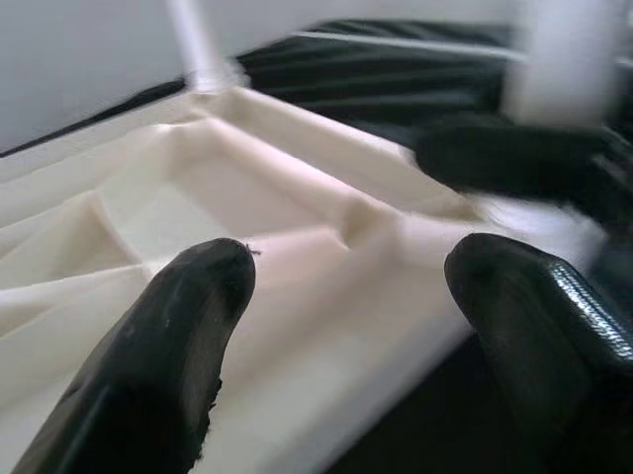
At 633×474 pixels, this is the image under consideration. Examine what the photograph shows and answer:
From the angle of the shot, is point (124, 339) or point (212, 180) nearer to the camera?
point (124, 339)

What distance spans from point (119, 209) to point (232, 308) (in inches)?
8.96

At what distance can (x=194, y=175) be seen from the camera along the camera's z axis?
1.015 ft

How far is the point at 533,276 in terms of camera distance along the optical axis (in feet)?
0.23

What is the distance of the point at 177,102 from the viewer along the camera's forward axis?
402 mm

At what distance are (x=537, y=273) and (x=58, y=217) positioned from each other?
0.29 m

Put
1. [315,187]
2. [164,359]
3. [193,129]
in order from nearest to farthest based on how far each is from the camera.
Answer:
[164,359] → [315,187] → [193,129]

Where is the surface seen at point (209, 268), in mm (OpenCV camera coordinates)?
(-22, 6, 79)

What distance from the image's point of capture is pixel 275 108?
1.101 ft

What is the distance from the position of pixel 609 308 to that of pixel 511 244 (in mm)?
22

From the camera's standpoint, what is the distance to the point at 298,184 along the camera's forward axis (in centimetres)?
25.7

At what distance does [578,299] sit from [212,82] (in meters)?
0.41

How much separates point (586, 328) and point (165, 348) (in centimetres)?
6.3

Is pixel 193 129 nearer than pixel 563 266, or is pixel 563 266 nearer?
pixel 563 266

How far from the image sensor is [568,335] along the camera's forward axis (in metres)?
0.06

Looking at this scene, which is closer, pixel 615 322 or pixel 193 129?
pixel 615 322

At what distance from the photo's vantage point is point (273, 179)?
27.4 centimetres

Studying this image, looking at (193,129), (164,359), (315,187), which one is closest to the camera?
(164,359)

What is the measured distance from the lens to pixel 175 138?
14.13 inches

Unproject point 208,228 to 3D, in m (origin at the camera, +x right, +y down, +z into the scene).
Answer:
(-0.069, -0.007, 0.249)

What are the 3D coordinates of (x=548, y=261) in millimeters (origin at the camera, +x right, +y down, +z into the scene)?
(40, 4, 70)

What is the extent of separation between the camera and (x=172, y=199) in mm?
286

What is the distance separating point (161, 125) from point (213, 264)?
0.34 metres
